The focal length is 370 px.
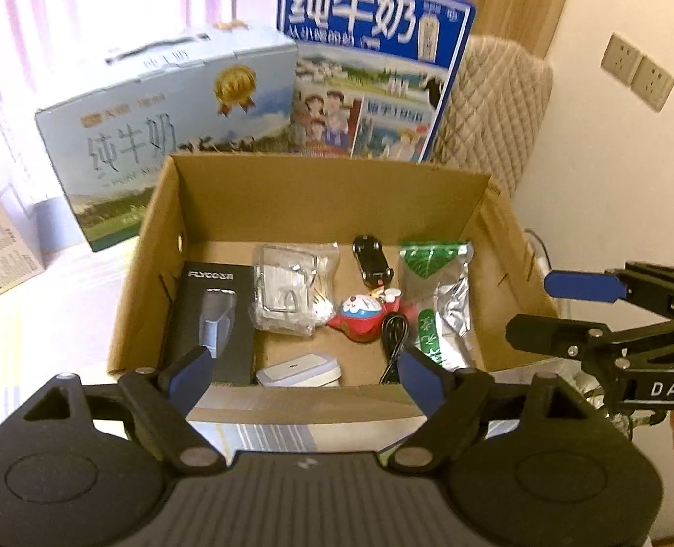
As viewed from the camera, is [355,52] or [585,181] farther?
[585,181]

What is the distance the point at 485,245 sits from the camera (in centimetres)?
37.8

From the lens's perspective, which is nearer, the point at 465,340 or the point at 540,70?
the point at 465,340

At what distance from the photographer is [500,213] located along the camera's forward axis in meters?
0.347

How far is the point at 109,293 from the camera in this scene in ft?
1.146

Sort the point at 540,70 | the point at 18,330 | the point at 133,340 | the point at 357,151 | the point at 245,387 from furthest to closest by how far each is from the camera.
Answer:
the point at 540,70 > the point at 357,151 > the point at 18,330 > the point at 133,340 > the point at 245,387

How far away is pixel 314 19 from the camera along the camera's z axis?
0.349m

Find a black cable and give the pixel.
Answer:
(393,340)

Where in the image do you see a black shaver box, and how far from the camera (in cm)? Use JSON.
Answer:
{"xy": [215, 315], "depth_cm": 31.1}

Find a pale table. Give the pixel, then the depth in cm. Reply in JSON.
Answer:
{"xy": [24, 345], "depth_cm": 28.8}

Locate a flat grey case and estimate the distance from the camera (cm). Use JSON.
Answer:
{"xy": [298, 369], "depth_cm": 30.7}

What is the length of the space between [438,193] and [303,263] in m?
0.164

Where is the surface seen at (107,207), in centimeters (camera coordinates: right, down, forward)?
(-25.2, -7.2, 34.1)

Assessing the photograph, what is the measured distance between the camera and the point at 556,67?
25.51 inches

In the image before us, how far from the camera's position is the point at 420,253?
0.425m

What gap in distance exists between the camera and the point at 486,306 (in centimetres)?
37.4

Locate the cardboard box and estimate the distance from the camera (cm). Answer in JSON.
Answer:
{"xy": [317, 198], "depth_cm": 37.0}

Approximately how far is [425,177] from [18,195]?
483 millimetres

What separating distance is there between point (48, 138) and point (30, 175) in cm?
115.6

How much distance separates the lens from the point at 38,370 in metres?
0.279

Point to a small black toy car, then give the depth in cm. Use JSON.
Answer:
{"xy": [372, 262], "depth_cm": 40.7}

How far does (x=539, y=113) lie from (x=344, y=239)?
647 millimetres

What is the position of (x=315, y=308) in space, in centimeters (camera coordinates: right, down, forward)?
(-2.1, 3.5, 36.3)
